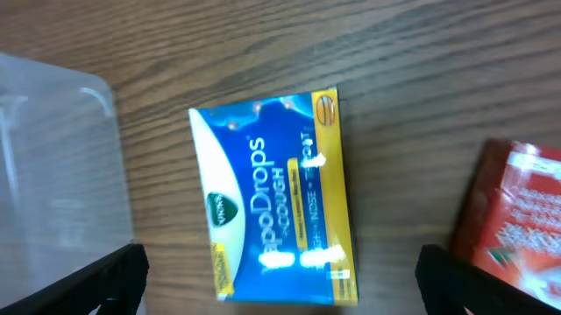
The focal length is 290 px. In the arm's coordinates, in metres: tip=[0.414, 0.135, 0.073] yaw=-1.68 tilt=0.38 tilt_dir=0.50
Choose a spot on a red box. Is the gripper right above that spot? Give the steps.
Red box: pixel (507, 241)
Where the gripper would land: (300, 213)
Offset right in the image ≈ 0.092 m
Offset up in the image ≈ -0.006 m
Image right, in the arm's axes = (cos(yaw), sin(yaw)) = (cos(-1.68), sin(-1.68)) = (-0.109, -0.994)
Image up, in the arm's axes = (-sin(yaw), cos(yaw)) = (0.994, -0.109)
Move = offset right × image right + offset up × image up = 0.092 × (-0.109, -0.994) + (-0.006) × (0.994, -0.109) = (-0.016, -0.091) m
Target = tip + move = (0.414, 0.135) + (-0.016, -0.091) = (0.398, 0.044) m
Length of the move = √((-0.016)² + (-0.091)²) = 0.092 m
Lined up (within 0.02 m)? 0.092 ≥ 0.02, so no
